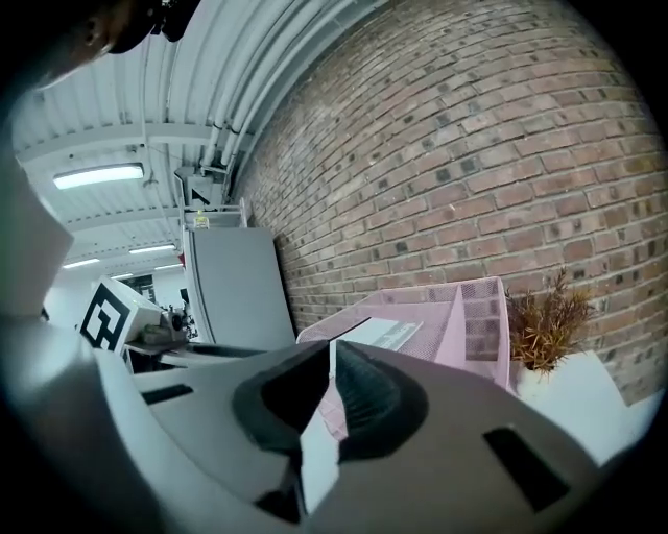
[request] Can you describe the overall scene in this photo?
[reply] A wide-angle view from a gripper shows its dark-tipped jaws in front of a pink mesh organizer and a spiky brownish plant, with a brick wall behind. To the left are a tall grey panel or cabinet and a white object with a black-and-white square marker. Overhead is a white ceiling with beams, pipes and bright strip lights.
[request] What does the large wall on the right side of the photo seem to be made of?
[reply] It seems to be made of reddish-brown bricks with pale mortar.
[request] Which is nearer in depth, the surface at (425, 234) or the surface at (320, 201)?
[reply] The closer one is the surface at (425, 234).
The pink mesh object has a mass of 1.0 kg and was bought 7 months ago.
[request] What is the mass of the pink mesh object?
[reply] 1.0 kg
[request] Is the spot at (386, 335) nearer to the point the photo was taken from than the surface at (472, 244)?
[reply] yes
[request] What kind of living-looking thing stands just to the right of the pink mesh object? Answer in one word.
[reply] Plant
[request] What margin of depth does the surface at (299, 191) have over the surface at (405, 202)?
[reply] 37.1 centimeters farther.
